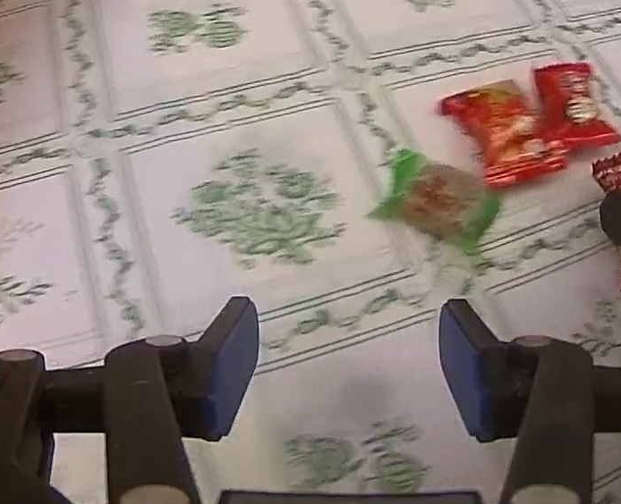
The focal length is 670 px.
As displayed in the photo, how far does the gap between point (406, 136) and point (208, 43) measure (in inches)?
3.39

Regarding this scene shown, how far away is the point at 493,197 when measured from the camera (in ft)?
0.745

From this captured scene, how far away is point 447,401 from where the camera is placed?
0.641 ft

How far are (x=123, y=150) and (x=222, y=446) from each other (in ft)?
0.353

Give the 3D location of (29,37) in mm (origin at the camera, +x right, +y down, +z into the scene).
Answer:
(-116, -84, 246)

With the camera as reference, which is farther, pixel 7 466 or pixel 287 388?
pixel 287 388

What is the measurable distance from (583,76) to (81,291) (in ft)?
0.646

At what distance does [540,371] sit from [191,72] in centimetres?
19.0

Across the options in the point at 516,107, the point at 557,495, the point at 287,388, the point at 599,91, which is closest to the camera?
the point at 557,495

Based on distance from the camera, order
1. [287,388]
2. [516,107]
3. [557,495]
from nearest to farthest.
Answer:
[557,495], [287,388], [516,107]

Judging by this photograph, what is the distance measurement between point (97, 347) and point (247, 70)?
11.7cm

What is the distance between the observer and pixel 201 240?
21.4 cm

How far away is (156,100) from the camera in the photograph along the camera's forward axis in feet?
0.779

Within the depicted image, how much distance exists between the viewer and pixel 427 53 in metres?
0.255

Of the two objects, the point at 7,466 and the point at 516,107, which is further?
the point at 516,107

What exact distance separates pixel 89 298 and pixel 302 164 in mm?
85

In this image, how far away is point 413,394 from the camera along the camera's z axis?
0.643ft

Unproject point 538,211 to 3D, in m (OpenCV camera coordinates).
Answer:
(0.080, -0.013, 0.226)

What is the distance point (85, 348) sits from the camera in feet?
0.643

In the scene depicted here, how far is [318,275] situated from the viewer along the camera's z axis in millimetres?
212

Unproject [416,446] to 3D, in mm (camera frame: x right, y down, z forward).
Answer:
(30, 58, 189)

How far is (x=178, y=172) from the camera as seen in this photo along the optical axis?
0.224m

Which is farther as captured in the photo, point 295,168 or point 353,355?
point 295,168
